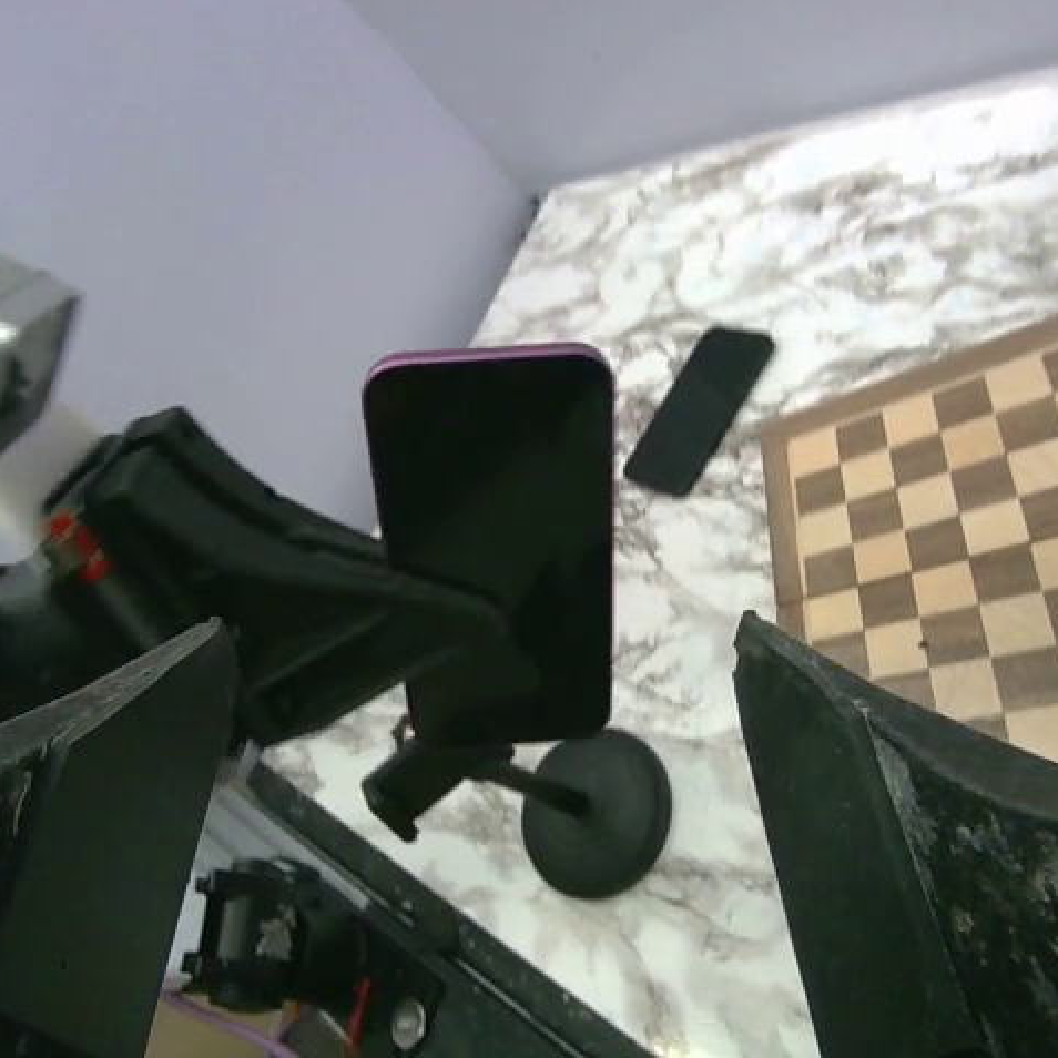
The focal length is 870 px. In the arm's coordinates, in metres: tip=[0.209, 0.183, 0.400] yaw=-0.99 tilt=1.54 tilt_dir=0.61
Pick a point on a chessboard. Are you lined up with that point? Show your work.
Chessboard: pixel (997, 515)
Spot straight below the gripper: (1038, 981)
Offset right in the image ~ 0.062 m (measured parallel to the ground, though from here the point appears left of the landing spot)
Offset up in the image ~ 0.219 m
Image right, in the arm's axes = (cos(yaw), sin(yaw)) = (cos(-0.99), sin(-0.99)) = (0.549, -0.836)
Image up, in the arm's axes = (-sin(yaw), cos(yaw)) = (0.836, 0.549)
Move = offset right * image right + offset up * image up = 0.062 * (0.549, -0.836) + 0.219 * (0.836, 0.549) = (0.217, 0.068) m
New position = tip + move = (0.209, 0.183) + (0.217, 0.068) = (0.426, 0.251) m
Distance to move = sqrt(0.217**2 + 0.068**2) = 0.227 m
Lined up (within 0.02 m)? 0.227 >= 0.02, so no
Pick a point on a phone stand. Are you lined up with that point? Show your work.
Phone stand: pixel (597, 790)
Spot straight below the gripper: (1038, 981)
Offset right in the image ~ -0.217 m
Offset up in the image ~ 0.138 m
Image right, in the arm's axes = (cos(yaw), sin(yaw)) = (cos(-0.99), sin(-0.99)) = (0.549, -0.836)
Image up, in the arm's axes = (-sin(yaw), cos(yaw)) = (0.836, 0.549)
Move = offset right * image right + offset up * image up = -0.217 * (0.549, -0.836) + 0.138 * (0.836, 0.549) = (-0.004, 0.257) m
New position = tip + move = (0.209, 0.183) + (-0.004, 0.257) = (0.205, 0.440) m
Distance to move = sqrt((-0.004)**2 + 0.257**2) = 0.257 m
Lined up (within 0.02 m)? 0.257 >= 0.02, so no
